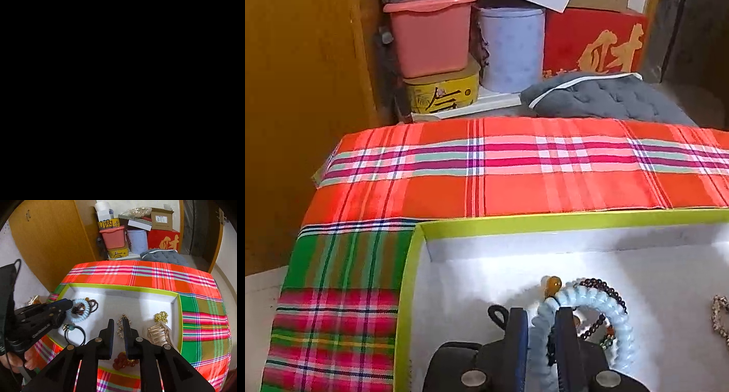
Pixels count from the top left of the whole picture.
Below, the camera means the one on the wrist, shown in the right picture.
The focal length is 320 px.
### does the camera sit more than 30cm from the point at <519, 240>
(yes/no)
No

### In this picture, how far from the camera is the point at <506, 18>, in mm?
Approximately 742mm

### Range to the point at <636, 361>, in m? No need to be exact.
Approximately 0.13m

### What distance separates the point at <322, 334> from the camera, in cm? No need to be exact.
Approximately 15cm

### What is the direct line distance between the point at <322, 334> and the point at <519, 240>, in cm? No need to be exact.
Approximately 13cm

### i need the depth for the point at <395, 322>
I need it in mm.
Approximately 159mm

